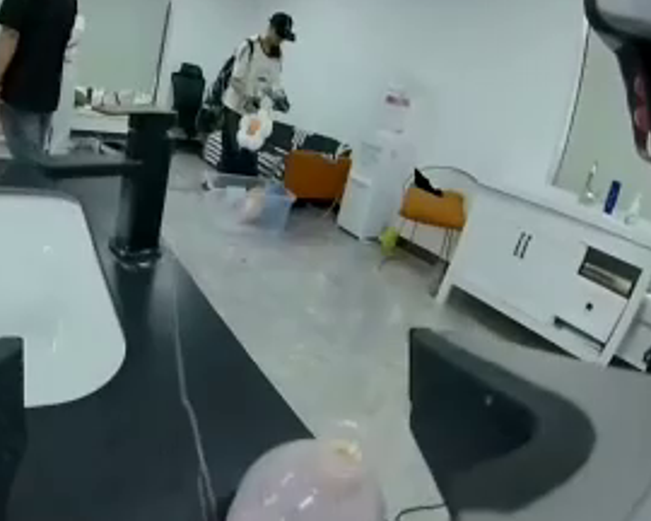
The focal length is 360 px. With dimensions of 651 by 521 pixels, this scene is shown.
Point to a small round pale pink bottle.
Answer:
(305, 517)

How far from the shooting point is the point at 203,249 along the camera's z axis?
2.095 m

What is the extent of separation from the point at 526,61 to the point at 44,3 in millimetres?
2814

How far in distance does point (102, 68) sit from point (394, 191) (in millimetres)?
3644

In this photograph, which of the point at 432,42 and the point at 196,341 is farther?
the point at 432,42

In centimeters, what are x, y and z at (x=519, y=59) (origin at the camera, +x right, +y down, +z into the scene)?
(137.4, -123.7, 218.6)

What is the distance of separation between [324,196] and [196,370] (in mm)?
2994

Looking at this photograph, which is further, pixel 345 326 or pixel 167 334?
pixel 345 326

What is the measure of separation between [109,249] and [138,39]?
4.500 metres

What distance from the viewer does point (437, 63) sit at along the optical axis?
101.95 inches

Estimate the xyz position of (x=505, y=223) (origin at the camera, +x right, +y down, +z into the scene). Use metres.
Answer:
(0.989, -0.170, 2.028)

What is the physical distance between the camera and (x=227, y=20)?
3930 mm

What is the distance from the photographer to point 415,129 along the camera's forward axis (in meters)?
2.832

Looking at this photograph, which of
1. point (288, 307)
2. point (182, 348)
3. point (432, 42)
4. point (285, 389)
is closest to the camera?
point (182, 348)

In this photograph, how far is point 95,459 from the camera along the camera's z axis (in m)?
0.195

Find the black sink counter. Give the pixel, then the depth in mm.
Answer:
[160, 396], 260 mm

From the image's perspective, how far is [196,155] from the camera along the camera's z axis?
13.254ft

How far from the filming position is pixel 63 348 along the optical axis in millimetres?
267

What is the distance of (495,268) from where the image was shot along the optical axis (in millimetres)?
2104
